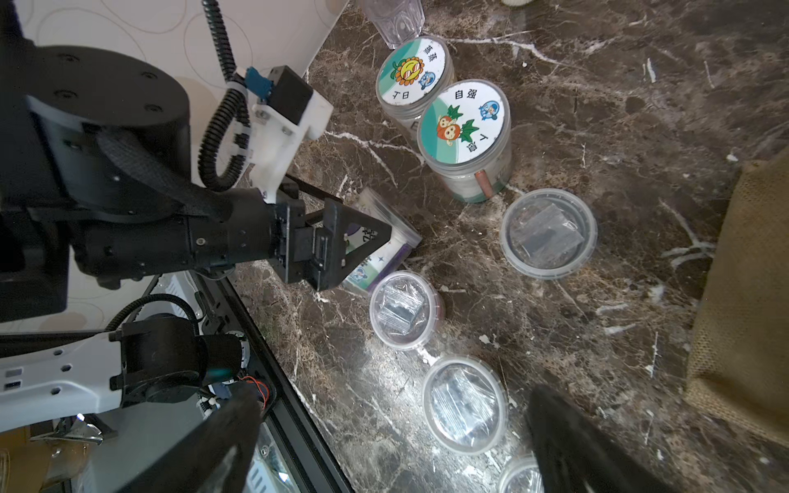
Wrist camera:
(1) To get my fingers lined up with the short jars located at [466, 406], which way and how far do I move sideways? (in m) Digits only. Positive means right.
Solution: +0.058
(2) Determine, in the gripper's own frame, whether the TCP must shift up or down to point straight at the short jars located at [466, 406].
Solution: down
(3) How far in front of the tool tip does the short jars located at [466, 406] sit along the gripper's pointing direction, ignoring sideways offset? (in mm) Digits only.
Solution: 83
